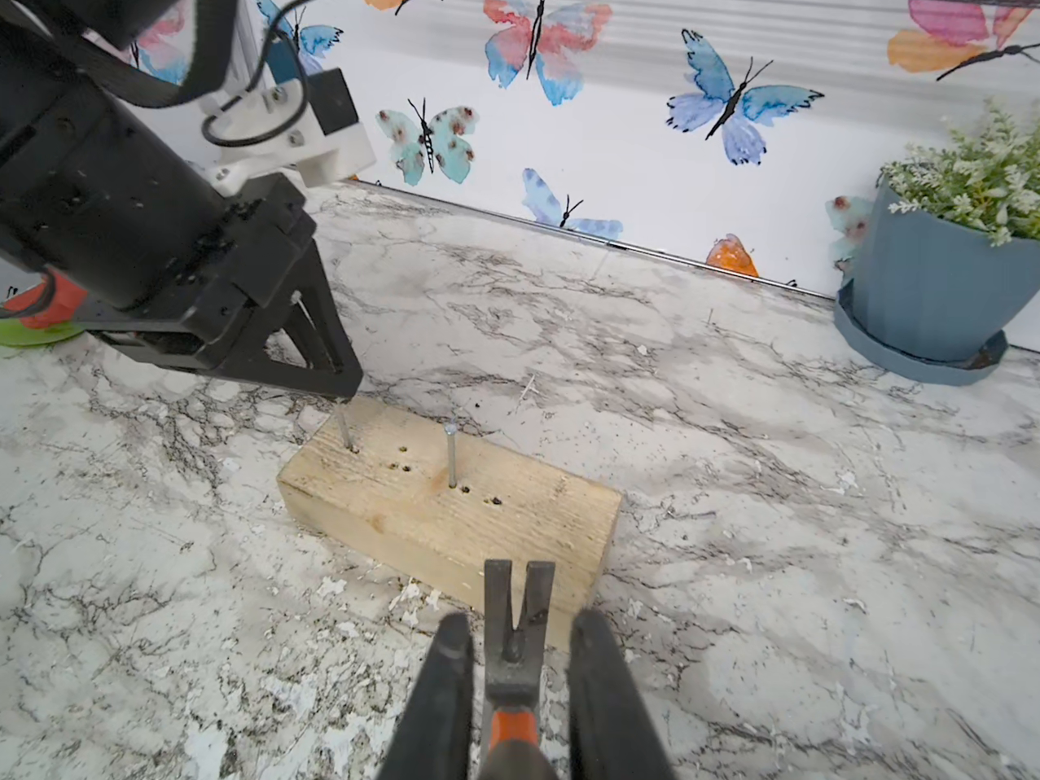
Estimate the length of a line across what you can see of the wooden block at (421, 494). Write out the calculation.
Actual size ~ 19.7 cm
Opposite edges: (307, 443), (599, 574)
Size in the image = sqrt((599 - 307)**2 + (574 - 443)**2) = 320 px
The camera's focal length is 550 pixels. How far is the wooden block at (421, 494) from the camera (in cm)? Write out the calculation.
Depth = focal length * actual size / size in the image = 550 * 19.7 / 320 = 33.9 cm
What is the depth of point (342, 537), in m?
0.343
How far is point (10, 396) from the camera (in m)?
0.441
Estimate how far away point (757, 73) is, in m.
0.520
